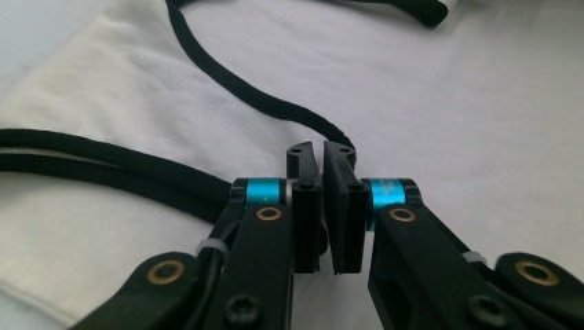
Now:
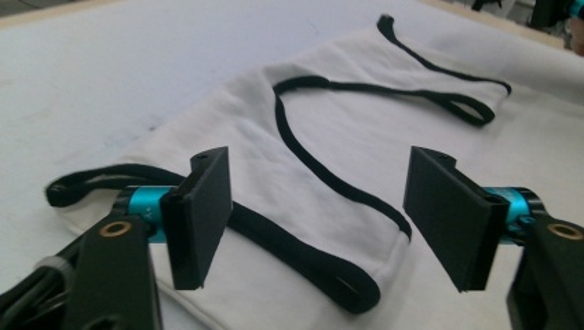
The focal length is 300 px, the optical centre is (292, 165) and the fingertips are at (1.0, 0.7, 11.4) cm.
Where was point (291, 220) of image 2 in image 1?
[208, 157]
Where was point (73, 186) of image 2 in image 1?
out of view
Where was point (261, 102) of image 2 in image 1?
[152, 19]
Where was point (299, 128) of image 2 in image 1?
[207, 37]
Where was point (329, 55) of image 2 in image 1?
out of view
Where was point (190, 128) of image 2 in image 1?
[65, 70]
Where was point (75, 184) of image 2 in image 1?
out of view
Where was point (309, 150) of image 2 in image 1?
[223, 63]
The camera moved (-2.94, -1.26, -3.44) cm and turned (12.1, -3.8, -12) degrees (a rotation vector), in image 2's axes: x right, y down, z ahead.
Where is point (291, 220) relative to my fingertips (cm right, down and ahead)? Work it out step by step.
Match in image 1: (208, 157)
Lens distortion: small
Corrected for the turn = (208, 157) rotated by (-12.1, 3.8, 12) degrees = (225, 205)
Shift in x = 225 - 291 = -66 px
Pixels from centre = 225 - 292 = -67 px
Depth = (focal length × move right - pixels from centre × move ahead) / shift = (300 × (-2.94) - (-67) × (-3.44)) / (-66) = (-882 - 230.48) / (-66) = -1112.48 / (-66) = 16.9 cm
Right of the camera = (x - centre x) × depth / focal length = (291 - 292) × 16.9 / 300 = -0.1 cm
Down from the camera = (y - centre y) × depth / focal length = (220 - 165) × 16.9 / 300 = 3.1 cm
From the fingertips = (right, down, depth) - fingertips = (-0.1, 3.1, 16.9) - (1.0, 0.7, 11.4) = (-1.1, 2.4, 5.5) cm
Would closing now pinch that exact spot? no
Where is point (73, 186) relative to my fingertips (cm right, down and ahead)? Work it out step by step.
Match in image 1: out of view, so can't triangulate
Depth ≈ 15.8 cm
Right of the camera = (x - centre x) × depth / focal length = (73 - 292) × 15.8 / 300 = -11.5 cm
Down from the camera = (y - centre y) × depth / focal length = (186 - 165) × 15.8 / 300 = 1.1 cm
From the fingertips = (right, down, depth) - fingertips = (-11.5, 1.1, 15.8) - (1.0, 0.7, 11.4) = (-12.5, 0.4, 4.4) cm
Would closing now pinch that exact spot? no
